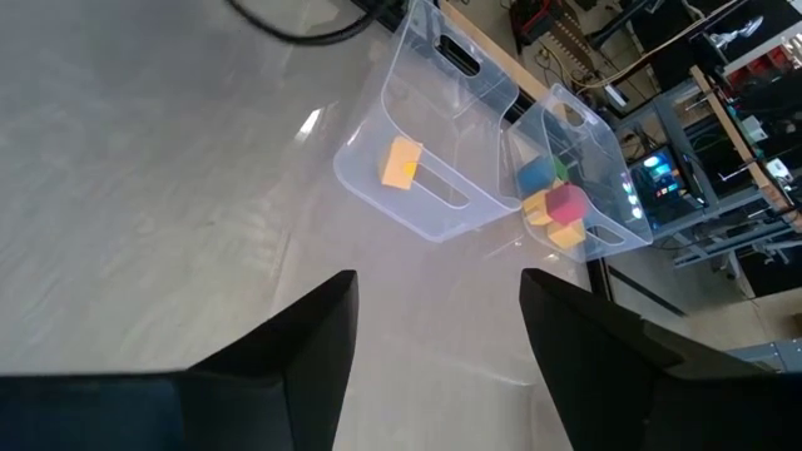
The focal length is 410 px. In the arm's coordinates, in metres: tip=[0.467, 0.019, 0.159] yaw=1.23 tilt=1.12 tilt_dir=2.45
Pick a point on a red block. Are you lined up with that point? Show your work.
Red block: pixel (567, 199)
Going straight down, the gripper lands at: (239, 410)
Offset right in the image ≈ 0.265 m
Offset up in the image ≈ 0.229 m
Image right, in the arm's axes = (cos(yaw), sin(yaw)) = (cos(1.23), sin(1.23)) = (0.334, 0.942)
Image up, in the arm's axes = (-sin(yaw), cos(yaw)) = (-0.942, 0.334)
Move = offset right × image right + offset up × image up = 0.265 × (0.334, 0.942) + 0.229 × (-0.942, 0.334) = (-0.127, 0.326) m
Goal = tip + move = (0.467, 0.019) + (-0.127, 0.326) = (0.340, 0.345) m
Length of the move = √((-0.127)² + 0.326²) = 0.350 m
Lined up (within 0.02 m)? 0.350 ≥ 0.02, so no
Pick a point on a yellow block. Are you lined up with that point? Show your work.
Yellow block: pixel (399, 163)
Going straight down, the gripper lands at: (239, 410)
Offset right in the image ≈ 0.055 m
Offset up in the image ≈ 0.163 m
Image right, in the arm's axes = (cos(yaw), sin(yaw)) = (cos(1.23), sin(1.23)) = (0.334, 0.942)
Image up, in the arm's axes = (-sin(yaw), cos(yaw)) = (-0.942, 0.334)
Move = offset right × image right + offset up × image up = 0.055 × (0.334, 0.942) + 0.163 × (-0.942, 0.334) = (-0.135, 0.106) m
Goal = tip + move = (0.467, 0.019) + (-0.135, 0.106) = (0.332, 0.125) m
Length of the move = √((-0.135)² + 0.106²) = 0.172 m
Lined up (within 0.02 m)? 0.172 ≥ 0.02, so no
